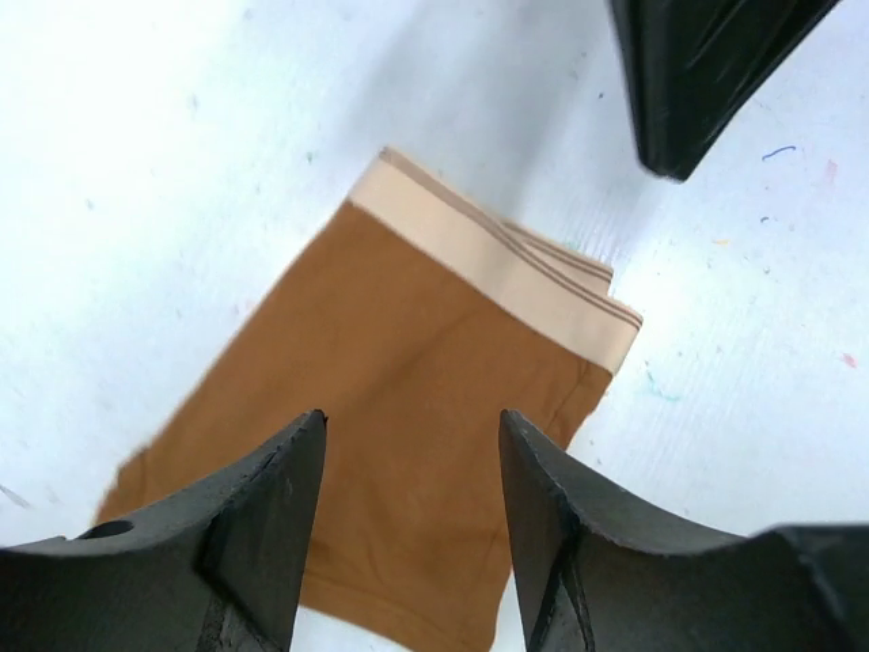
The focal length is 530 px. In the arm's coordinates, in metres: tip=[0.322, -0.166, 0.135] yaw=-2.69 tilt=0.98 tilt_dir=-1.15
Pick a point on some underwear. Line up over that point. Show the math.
Underwear: at (427, 315)
Going straight down, the gripper lands at: (410, 411)
Error right in the picture ≈ 0.008 m
Error up in the picture ≈ 0.048 m
Picture right, in the arm's axes = (cos(yaw), sin(yaw)) = (cos(-2.69), sin(-2.69)) = (-0.900, -0.436)
Picture up, in the arm's axes = (-sin(yaw), cos(yaw)) = (0.436, -0.900)
Move = error right * picture right + error up * picture up = 0.008 * (-0.900, -0.436) + 0.048 * (0.436, -0.900) = (0.014, -0.047) m
Goal = tip + move = (0.322, -0.166) + (0.014, -0.047) = (0.336, -0.213) m
Length of the move = sqrt(0.014^2 + (-0.047)^2) = 0.049 m
Lined up already (within 0.02 m)? 0.049 >= 0.02, so no
